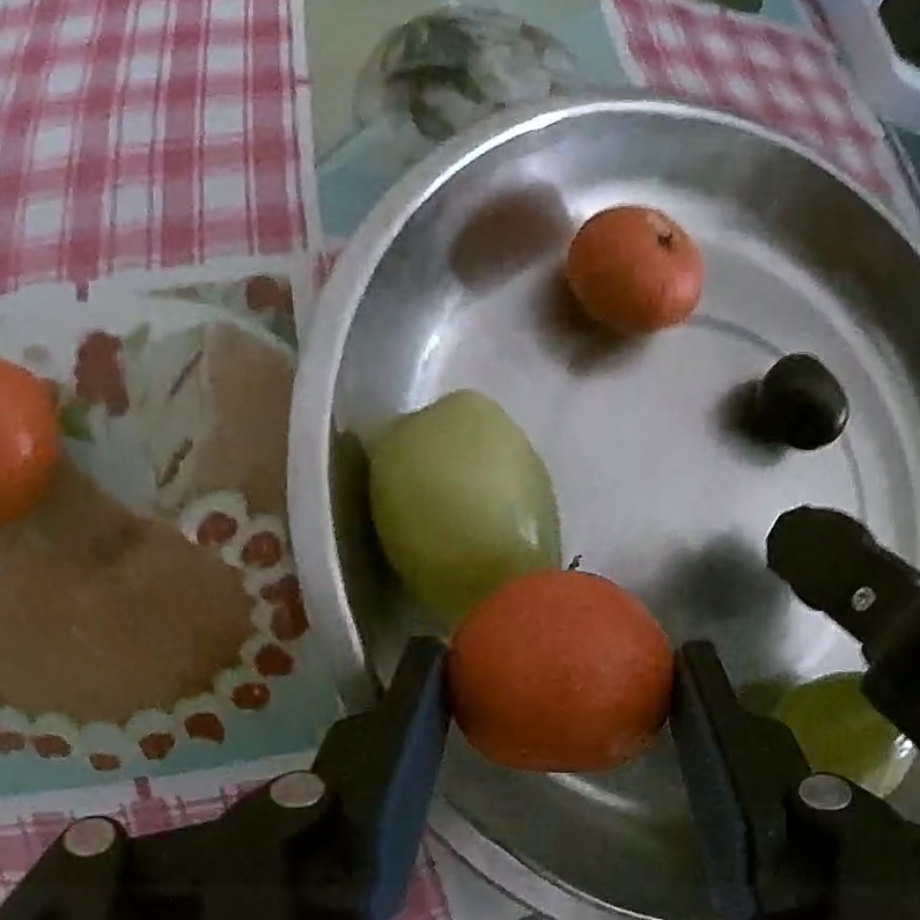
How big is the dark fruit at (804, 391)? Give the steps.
True size ≈ 2.7 cm
Edge pixels: (789, 447), (814, 356)
Size in the image = sqrt((814 - 789)^2 + (447 - 356)^2) = 94 px
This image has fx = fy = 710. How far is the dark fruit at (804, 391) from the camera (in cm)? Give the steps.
Distance = focal length * true size / size in the image = 710 * 2.7 / 94 = 20.4 cm
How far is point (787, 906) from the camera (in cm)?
6.2
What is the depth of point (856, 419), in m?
0.22
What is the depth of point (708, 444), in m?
0.20
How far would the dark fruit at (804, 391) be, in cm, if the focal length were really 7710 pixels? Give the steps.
Distance = focal length * true size / size in the image = 7710 * 2.7 / 94 = 221.5 cm
